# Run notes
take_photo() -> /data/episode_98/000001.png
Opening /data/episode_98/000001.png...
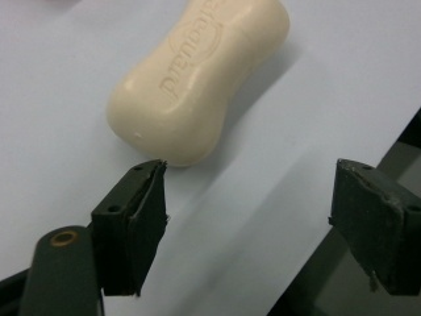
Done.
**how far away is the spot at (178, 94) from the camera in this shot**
About 108 millimetres.

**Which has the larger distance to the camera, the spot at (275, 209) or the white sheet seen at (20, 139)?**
My answer is the white sheet seen at (20, 139).

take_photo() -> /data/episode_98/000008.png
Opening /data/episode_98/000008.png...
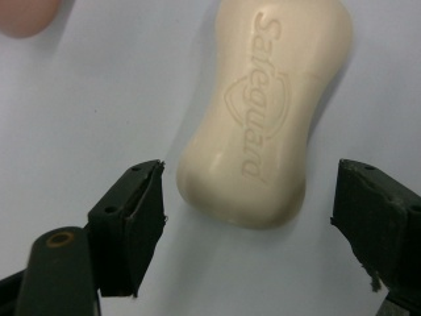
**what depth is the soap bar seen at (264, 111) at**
96 millimetres, roughly.

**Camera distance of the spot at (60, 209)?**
Its depth is about 145 millimetres.

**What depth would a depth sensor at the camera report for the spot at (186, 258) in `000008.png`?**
Looks like 137 millimetres.

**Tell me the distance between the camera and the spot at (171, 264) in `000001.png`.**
It's roughly 115 millimetres from the lens.

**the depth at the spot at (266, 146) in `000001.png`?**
Approximately 128 millimetres.

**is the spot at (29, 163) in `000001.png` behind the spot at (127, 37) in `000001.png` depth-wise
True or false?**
False.

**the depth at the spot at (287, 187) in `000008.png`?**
Its depth is about 100 millimetres.

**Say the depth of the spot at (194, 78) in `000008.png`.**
Roughly 130 millimetres from the viewpoint.

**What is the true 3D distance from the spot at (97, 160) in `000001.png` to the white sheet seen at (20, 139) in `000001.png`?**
43 millimetres

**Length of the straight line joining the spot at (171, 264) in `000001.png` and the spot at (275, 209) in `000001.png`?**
approx 47 millimetres

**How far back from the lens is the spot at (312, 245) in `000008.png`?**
It's 127 millimetres away.

